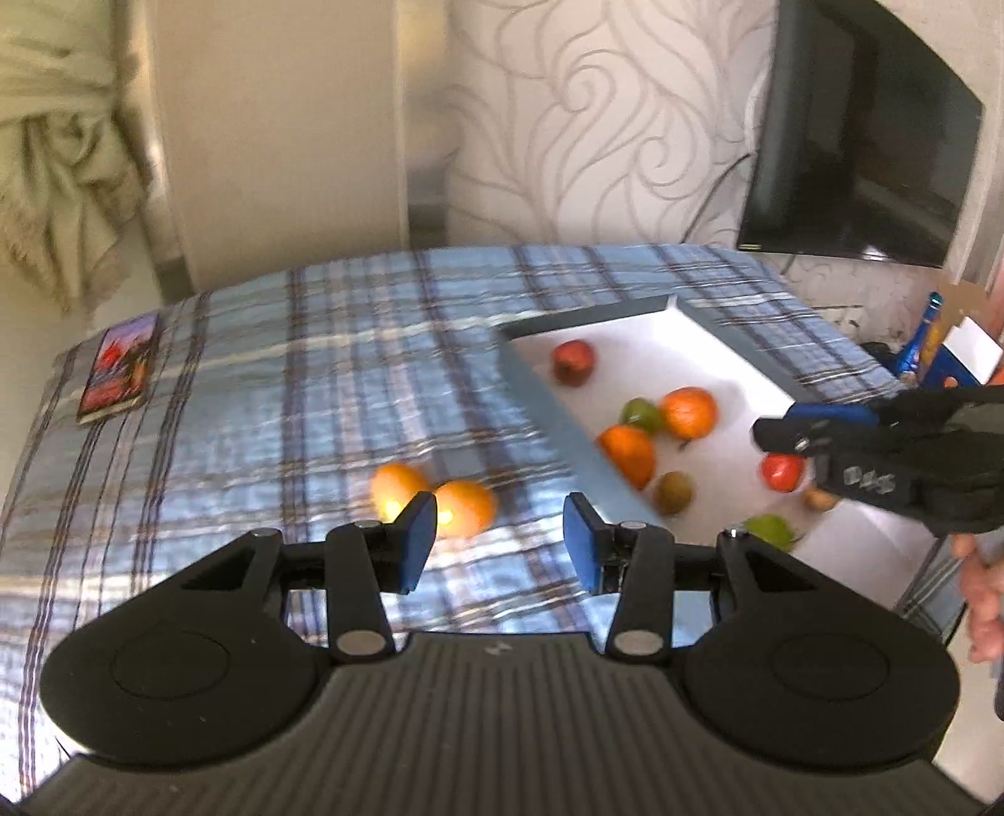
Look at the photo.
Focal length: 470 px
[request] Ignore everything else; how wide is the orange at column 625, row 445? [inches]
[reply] That'd be about 1.4 in.
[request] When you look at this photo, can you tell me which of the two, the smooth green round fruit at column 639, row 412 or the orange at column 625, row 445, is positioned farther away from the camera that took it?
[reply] The smooth green round fruit is deeper.
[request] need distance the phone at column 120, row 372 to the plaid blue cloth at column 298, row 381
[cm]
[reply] They're about 20.1 cm apart.
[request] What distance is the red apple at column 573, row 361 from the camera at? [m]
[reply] The depth is 0.328 m.
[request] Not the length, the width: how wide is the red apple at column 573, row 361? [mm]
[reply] I'd say 31 mm.
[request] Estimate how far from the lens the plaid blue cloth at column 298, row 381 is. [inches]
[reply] That's 13.5 in.
